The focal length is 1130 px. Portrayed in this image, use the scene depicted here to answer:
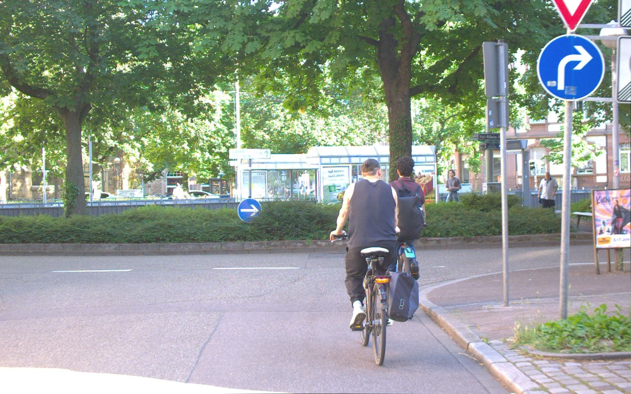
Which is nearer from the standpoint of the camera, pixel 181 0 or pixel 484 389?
pixel 484 389

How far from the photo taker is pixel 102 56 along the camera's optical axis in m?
30.3

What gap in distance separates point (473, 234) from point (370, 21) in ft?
19.9

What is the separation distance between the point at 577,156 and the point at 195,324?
65.6m

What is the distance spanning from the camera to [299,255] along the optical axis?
78.0 ft

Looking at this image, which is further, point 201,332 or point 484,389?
point 201,332

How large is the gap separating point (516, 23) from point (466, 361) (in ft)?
65.7

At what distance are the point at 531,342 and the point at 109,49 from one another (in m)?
22.5

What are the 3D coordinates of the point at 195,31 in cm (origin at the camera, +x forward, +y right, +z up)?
(3102, -325, 442)

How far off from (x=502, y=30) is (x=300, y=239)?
710cm

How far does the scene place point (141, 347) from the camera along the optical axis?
10422 mm

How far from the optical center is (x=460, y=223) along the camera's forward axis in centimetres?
2702

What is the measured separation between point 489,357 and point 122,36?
19.6 m

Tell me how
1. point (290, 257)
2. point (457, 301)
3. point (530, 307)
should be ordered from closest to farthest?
point (530, 307), point (457, 301), point (290, 257)

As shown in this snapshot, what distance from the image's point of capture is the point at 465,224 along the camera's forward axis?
26799mm

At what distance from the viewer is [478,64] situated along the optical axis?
29.8 m

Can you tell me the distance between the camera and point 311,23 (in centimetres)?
2778

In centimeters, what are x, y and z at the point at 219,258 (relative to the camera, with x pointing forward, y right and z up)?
(2272, -190, -131)

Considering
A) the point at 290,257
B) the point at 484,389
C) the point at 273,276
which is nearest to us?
the point at 484,389

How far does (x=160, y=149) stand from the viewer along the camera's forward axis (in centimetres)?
7033

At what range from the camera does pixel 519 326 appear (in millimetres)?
11362

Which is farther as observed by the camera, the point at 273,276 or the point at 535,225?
the point at 535,225

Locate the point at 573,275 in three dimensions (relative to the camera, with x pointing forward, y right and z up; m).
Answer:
(17.27, 3.98, -1.25)
